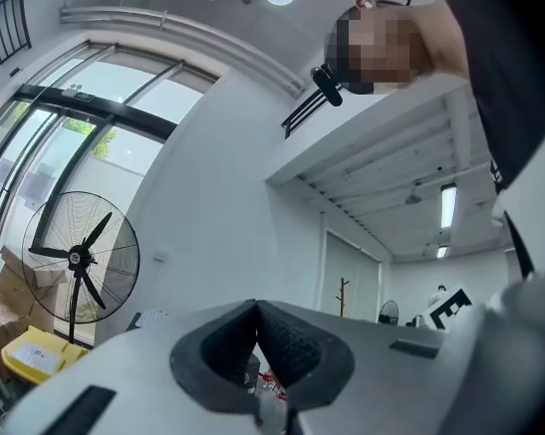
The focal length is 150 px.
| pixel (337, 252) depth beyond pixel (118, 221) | 7.0 ft. |
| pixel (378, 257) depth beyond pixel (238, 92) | 6.6 ft. |
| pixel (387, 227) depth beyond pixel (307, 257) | 3.4 ft. |
